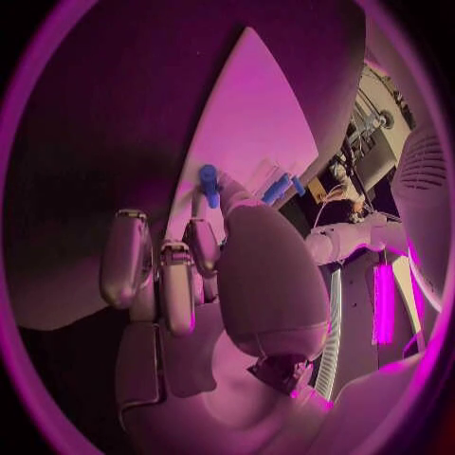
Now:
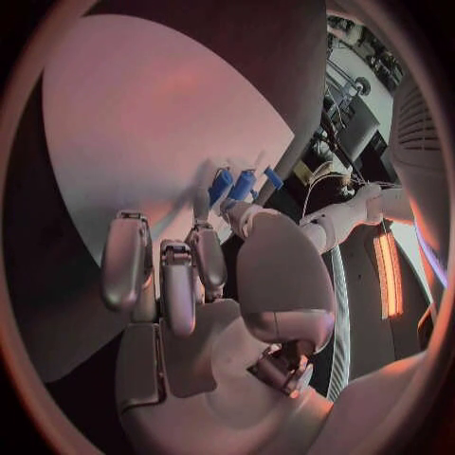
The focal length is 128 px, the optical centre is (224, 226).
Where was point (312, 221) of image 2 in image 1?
[321, 232]
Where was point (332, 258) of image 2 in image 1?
[332, 278]
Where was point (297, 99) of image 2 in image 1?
[327, 127]
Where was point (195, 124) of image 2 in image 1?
[272, 132]
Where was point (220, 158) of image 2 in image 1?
[273, 158]
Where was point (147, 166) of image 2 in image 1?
[242, 146]
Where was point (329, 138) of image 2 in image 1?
[347, 163]
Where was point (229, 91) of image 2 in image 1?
[294, 118]
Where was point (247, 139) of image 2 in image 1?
[291, 150]
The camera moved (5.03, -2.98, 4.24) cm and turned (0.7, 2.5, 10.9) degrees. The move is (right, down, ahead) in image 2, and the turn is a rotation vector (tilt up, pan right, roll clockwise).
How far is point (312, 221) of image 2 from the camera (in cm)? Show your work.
In image 1: (321, 232)
Lens distortion: too large to triangulate
Estimated depth: about 36.0 cm
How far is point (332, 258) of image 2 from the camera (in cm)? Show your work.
In image 1: (332, 278)
Lens distortion: too large to triangulate
Estimated depth: about 215.9 cm
